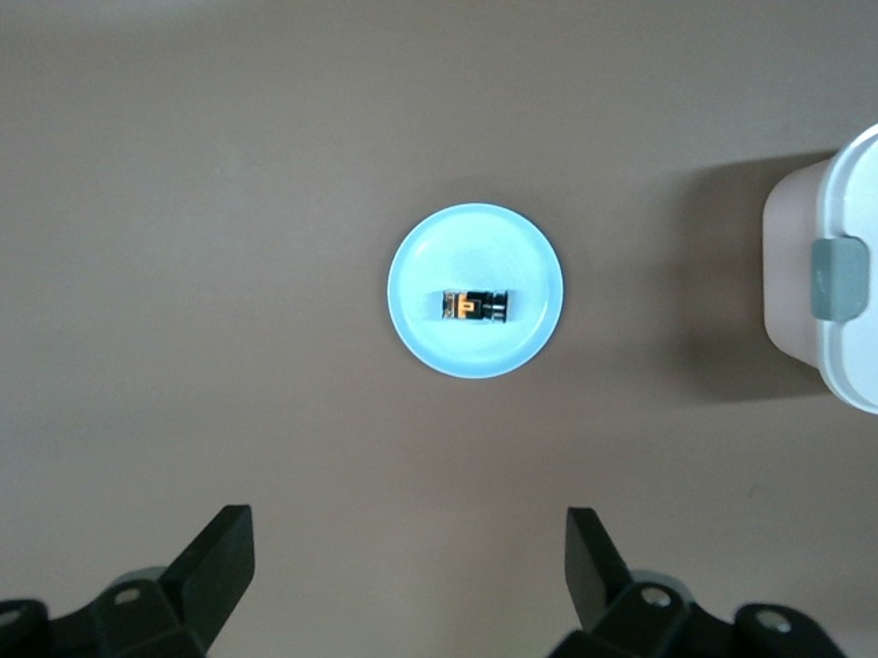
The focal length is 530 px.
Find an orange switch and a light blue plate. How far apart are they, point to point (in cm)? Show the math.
Orange switch: at (475, 307), depth: about 55.1 cm
Light blue plate: at (475, 233), depth: about 56.9 cm
Gap across the image: about 8.0 cm
Depth gap = 56.9 - 55.1 = 1.8 cm
Total distance = sqrt(gap across the image^2 + depth gap^2) = sqrt(8.0^2 + 1.8^2) = 8.2 cm
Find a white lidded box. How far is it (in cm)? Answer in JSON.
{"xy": [837, 274], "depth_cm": 41.1}
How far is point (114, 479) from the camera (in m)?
0.64
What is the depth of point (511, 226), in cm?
56.0
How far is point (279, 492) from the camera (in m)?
0.64
